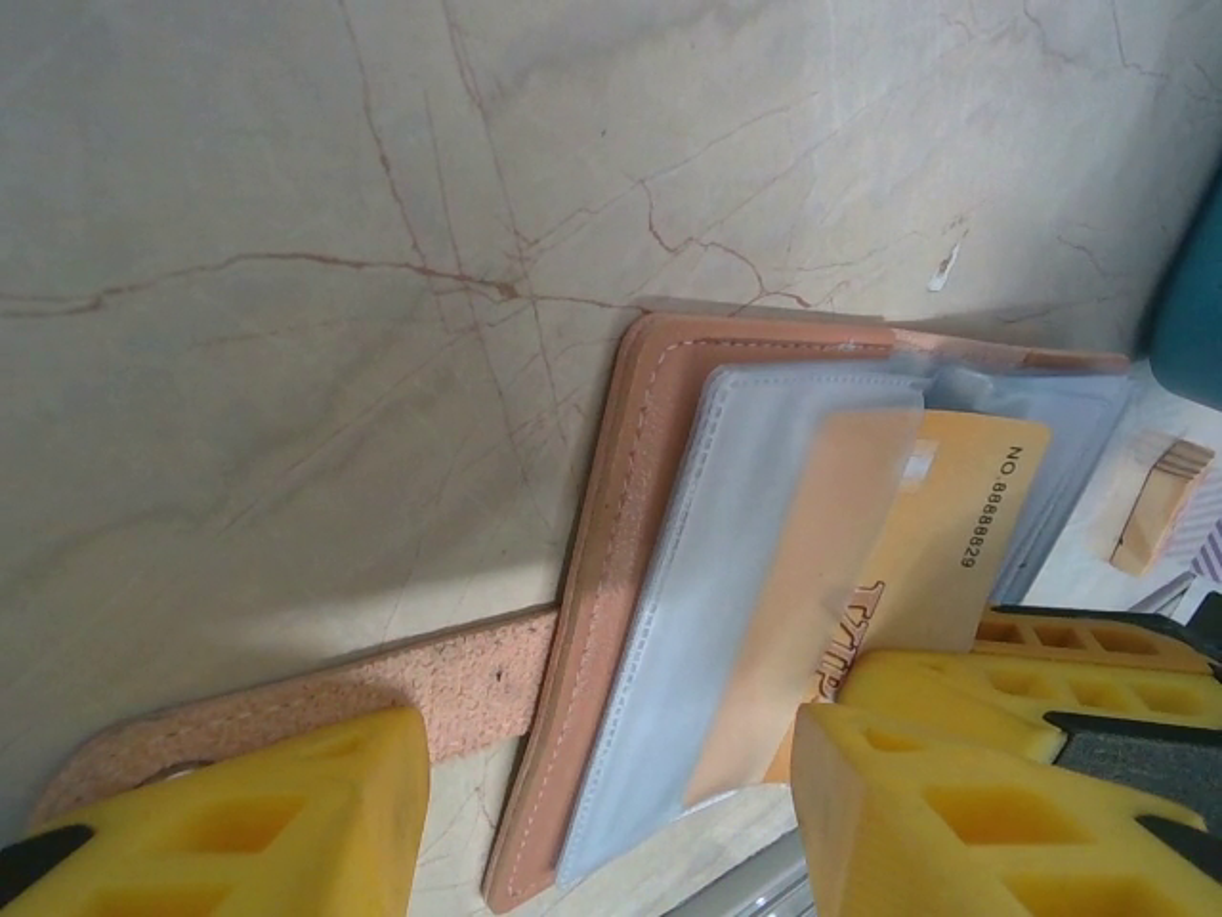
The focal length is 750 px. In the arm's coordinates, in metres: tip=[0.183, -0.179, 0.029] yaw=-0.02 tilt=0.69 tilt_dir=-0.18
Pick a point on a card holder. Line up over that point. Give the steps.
Card holder: at (760, 415)
Spot straight below the gripper: (529, 666)
Error right in the picture ≈ 0.034 m
Error up in the picture ≈ 0.031 m
Picture right, in the arm's axes = (cos(yaw), sin(yaw)) = (cos(-0.02), sin(-0.02)) = (1.000, -0.020)
Picture up, in the arm's axes = (-sin(yaw), cos(yaw)) = (0.020, 1.000)
Move = error right · picture right + error up · picture up = 0.034 · (1.000, -0.020) + 0.031 · (0.020, 1.000) = (0.035, 0.030) m
New position = tip + move = (0.183, -0.179) + (0.035, 0.030) = (0.218, -0.149) m
Length of the move = √(0.035² + 0.030²) = 0.046 m
Already lined up (within 0.02 m)? 0.046 ≥ 0.02, so no
